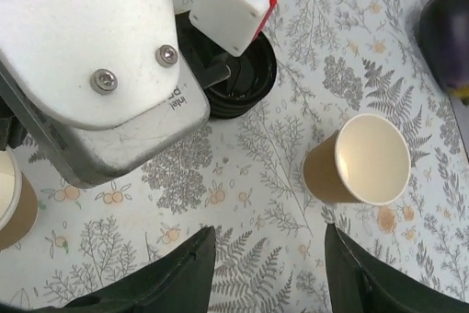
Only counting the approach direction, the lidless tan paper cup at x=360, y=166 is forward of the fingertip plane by 19 cm.
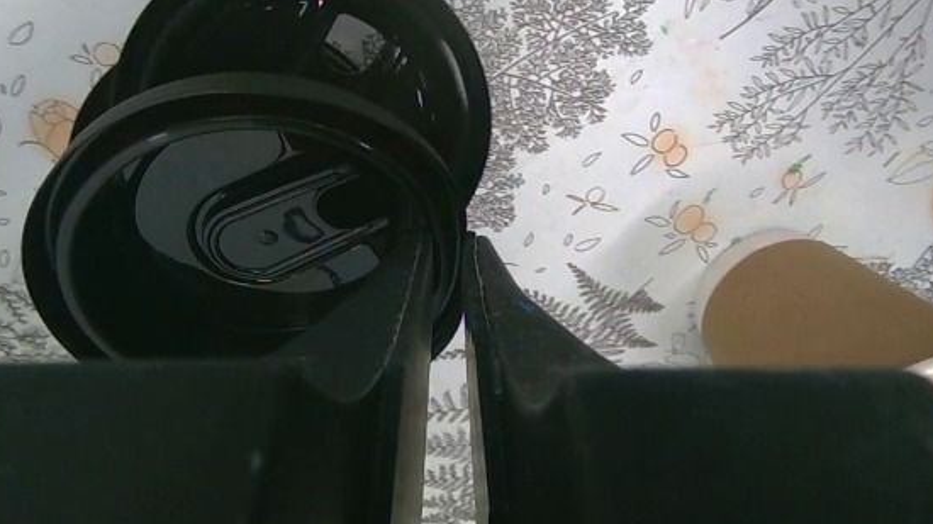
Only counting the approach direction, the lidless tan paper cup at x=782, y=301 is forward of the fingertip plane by 3 cm.
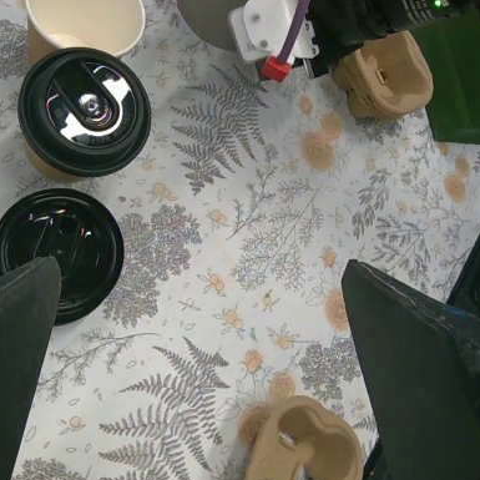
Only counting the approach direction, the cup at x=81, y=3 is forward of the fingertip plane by 30 cm.
